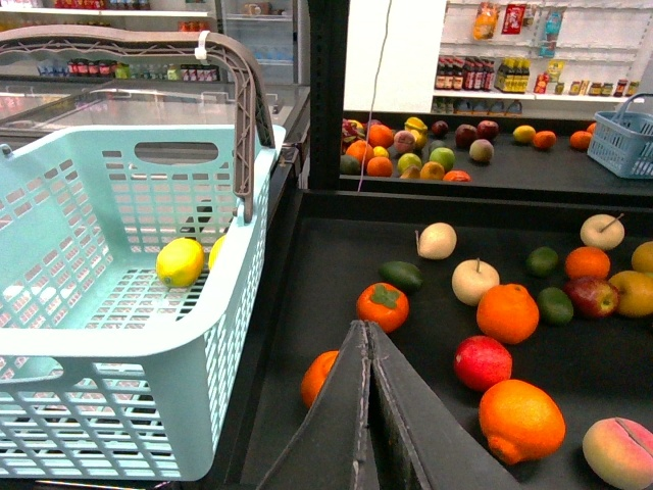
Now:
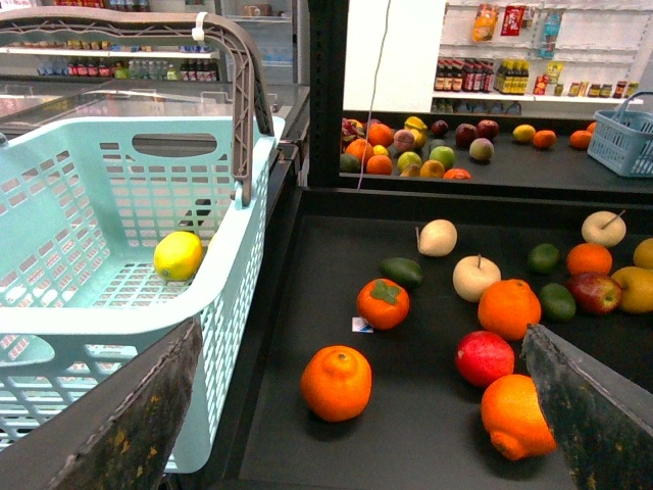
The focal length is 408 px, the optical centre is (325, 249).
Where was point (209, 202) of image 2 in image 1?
[210, 209]
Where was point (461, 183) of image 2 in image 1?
[461, 185]
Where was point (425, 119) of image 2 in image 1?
[426, 120]
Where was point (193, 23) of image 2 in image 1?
[196, 43]
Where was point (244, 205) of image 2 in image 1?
[246, 222]
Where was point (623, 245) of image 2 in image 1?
[622, 248]
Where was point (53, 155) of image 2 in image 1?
[57, 164]
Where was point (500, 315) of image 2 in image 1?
[498, 320]
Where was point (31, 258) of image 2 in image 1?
[35, 267]
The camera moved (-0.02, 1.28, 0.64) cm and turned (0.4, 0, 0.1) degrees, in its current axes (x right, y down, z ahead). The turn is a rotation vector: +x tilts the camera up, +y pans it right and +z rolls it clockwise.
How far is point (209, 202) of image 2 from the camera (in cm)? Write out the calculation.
Match in image 1: (210, 209)
Lens distortion: small
Without the rotation = (210, 209) rotated by (-0.4, 0, -0.1) degrees = (210, 212)
Parallax in y = 212 - 202 = 10 px
Pixels from centre = 212 - 249 = -37 px
Depth = (focal length · move down - pixels from centre · move ahead) / parallax = (408 · 1.28 - (-37) · 0.64) / 10 = (522.24 - (-23.68)) / 10 = 545.92 / 10 = 54.6 cm
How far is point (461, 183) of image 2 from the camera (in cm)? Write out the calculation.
Match in image 1: (461, 185)
Lens distortion: small
Without the rotation = (461, 185) rotated by (-0.4, 0, -0.1) degrees = (461, 188)
Parallax in y = 188 - 183 = 5 px, too small to triangulate
Depth by eye ≈ 104.7 cm
